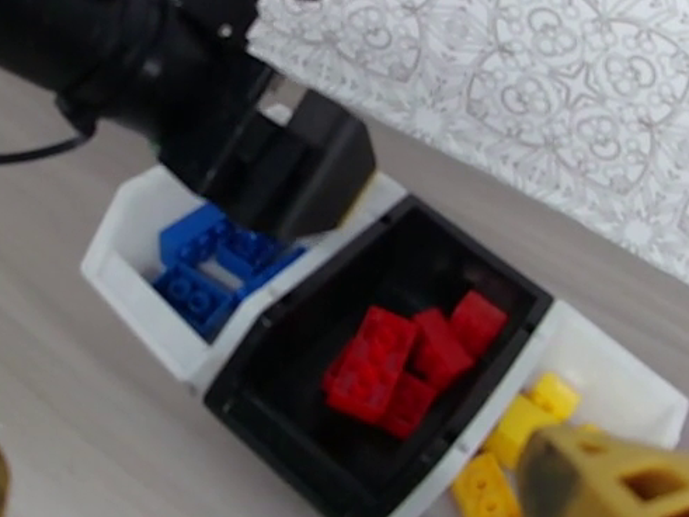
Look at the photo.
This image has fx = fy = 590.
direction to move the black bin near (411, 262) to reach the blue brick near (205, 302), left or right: left
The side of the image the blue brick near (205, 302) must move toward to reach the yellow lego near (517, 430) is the right.
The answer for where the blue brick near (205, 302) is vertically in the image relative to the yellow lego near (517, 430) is up.
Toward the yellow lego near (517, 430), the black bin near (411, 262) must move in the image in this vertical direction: down.
